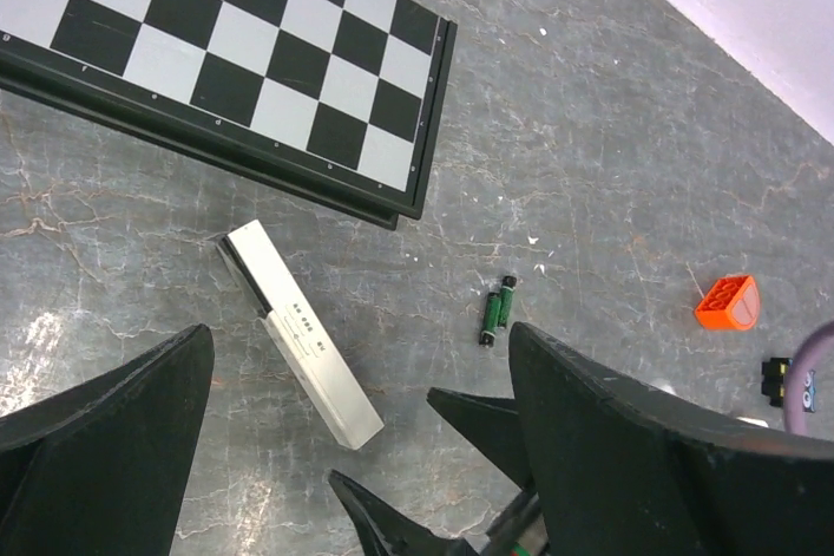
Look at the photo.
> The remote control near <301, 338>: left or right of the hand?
Left.
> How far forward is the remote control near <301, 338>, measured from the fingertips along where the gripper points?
~8.3 centimeters.
